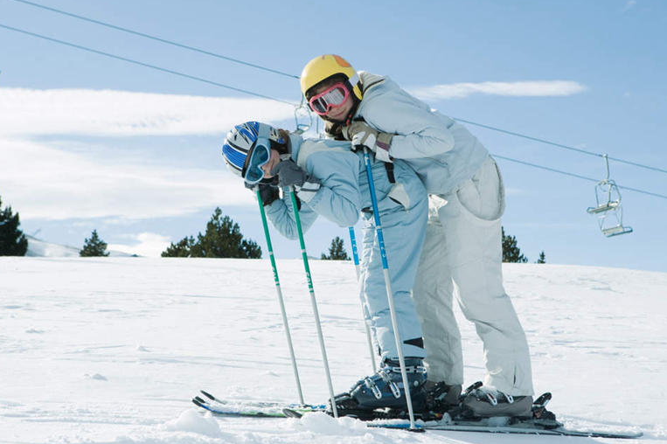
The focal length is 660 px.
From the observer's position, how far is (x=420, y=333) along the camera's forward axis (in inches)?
132

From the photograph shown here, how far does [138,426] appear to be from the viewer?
286 cm

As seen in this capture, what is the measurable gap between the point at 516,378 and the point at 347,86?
172cm

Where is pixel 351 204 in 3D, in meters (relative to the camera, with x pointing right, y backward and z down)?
(0.09, -3.24, -0.09)

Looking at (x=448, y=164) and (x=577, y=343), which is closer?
(x=448, y=164)

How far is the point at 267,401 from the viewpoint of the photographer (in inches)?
157

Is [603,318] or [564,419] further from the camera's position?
[603,318]

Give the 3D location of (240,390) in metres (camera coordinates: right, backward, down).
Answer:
(-0.60, -4.29, 1.09)

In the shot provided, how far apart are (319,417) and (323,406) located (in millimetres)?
687

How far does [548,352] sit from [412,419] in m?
3.96

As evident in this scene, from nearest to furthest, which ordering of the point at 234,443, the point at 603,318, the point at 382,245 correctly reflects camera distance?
the point at 234,443
the point at 382,245
the point at 603,318

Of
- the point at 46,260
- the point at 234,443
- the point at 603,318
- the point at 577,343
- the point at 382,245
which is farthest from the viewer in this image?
the point at 46,260

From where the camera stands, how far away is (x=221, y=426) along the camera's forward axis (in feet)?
9.90

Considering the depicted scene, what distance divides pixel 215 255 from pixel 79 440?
28.7 m

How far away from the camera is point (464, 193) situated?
349 cm

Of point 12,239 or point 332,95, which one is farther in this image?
point 12,239

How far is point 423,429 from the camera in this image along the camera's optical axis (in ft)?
9.94

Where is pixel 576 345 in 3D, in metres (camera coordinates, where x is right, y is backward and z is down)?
(2.59, -7.04, 1.32)

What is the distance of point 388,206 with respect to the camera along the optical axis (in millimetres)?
3495

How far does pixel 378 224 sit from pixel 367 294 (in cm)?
40

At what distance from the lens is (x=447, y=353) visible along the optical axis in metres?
3.82

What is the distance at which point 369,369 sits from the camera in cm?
539

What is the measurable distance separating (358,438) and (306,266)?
3.61 feet
